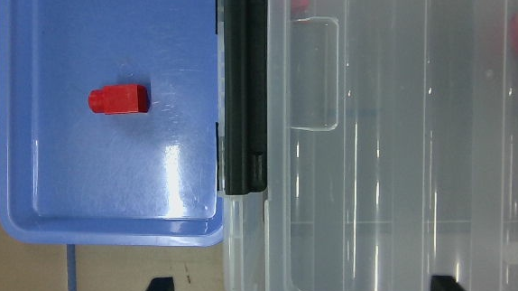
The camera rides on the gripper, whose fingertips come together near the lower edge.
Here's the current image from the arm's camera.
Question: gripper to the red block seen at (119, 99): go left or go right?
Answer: left

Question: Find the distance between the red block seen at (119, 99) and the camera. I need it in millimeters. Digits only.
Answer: 456

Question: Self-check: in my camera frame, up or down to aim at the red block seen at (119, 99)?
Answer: up

